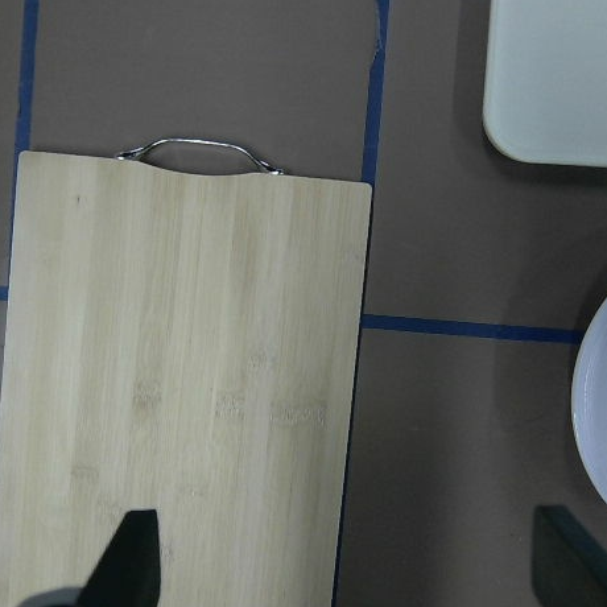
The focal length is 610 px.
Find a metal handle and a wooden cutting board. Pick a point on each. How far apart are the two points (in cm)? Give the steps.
Metal handle: pixel (135, 155), depth ≈ 41.7 cm
Wooden cutting board: pixel (185, 304), depth ≈ 41.7 cm
Difference across the image ≈ 10.8 cm
Depth difference = 41.7 − 41.7 = 0.0 cm
Total distance = √(difference across the image² + depth difference²) = √(10.8² + 0.0²) = 10.8 cm
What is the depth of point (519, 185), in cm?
41.7
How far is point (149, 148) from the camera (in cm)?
41.7
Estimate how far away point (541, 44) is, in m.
0.408
